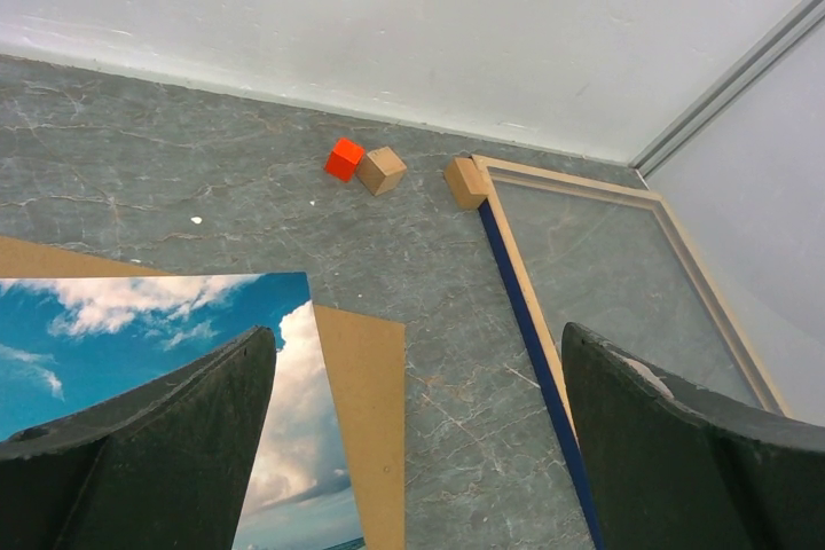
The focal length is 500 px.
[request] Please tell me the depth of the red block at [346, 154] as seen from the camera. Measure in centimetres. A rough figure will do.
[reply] 45 centimetres
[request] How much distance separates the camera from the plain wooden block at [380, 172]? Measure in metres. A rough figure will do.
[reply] 0.45 metres
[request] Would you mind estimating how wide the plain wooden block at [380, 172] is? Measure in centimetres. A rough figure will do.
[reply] 4 centimetres
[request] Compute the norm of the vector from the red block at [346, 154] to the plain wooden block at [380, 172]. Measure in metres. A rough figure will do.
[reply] 0.03 metres
